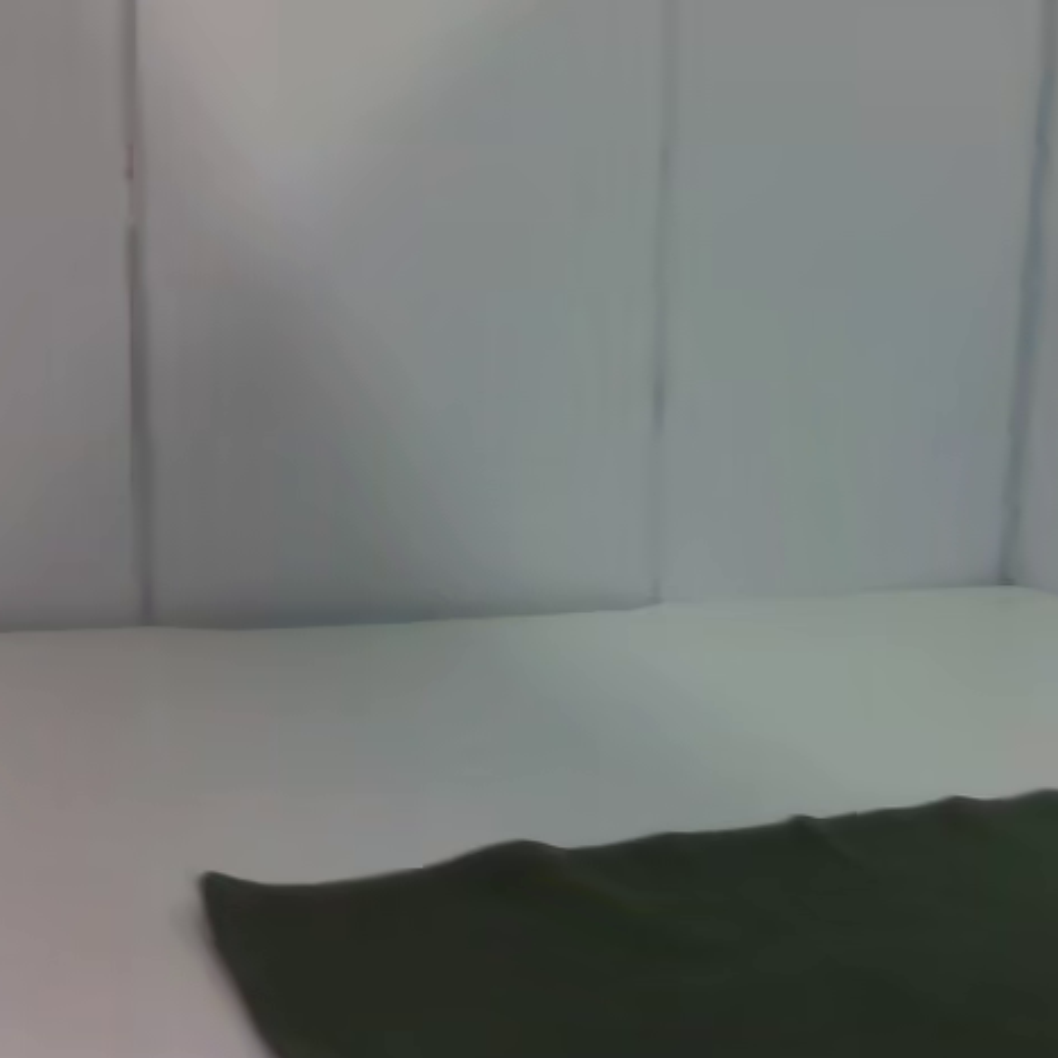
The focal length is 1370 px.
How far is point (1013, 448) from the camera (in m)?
1.236
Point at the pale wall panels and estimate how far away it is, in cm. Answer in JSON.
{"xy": [408, 297], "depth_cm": 95.4}
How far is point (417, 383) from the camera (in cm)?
96.9
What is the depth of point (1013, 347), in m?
1.220
